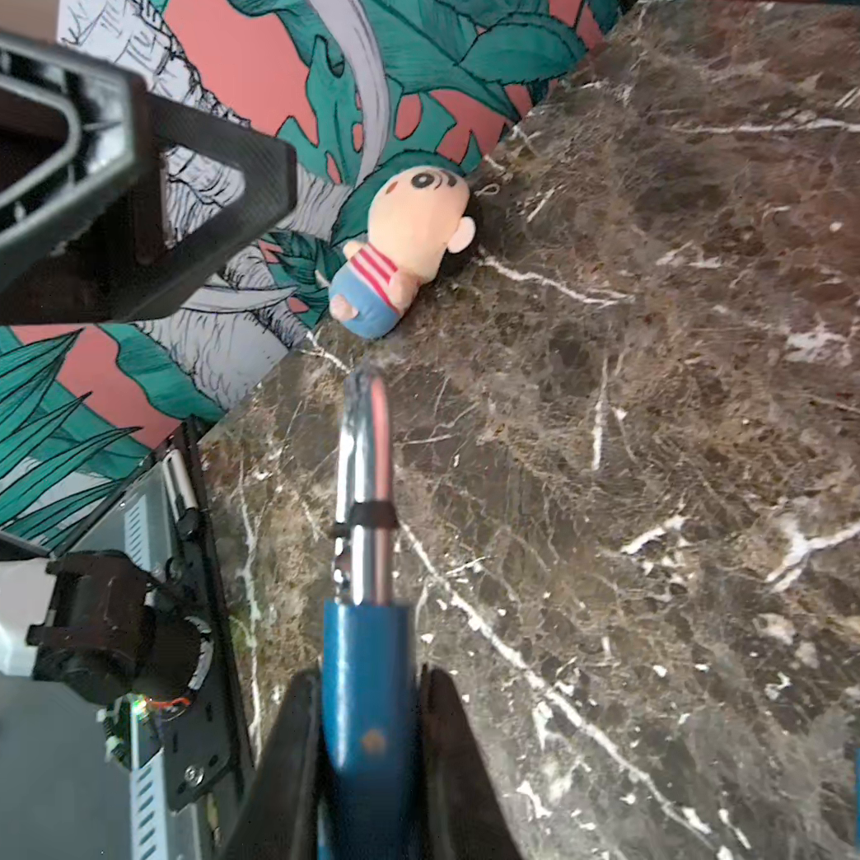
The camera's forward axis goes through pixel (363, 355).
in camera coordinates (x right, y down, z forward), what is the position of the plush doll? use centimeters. (5.4, -13.4, 50.6)
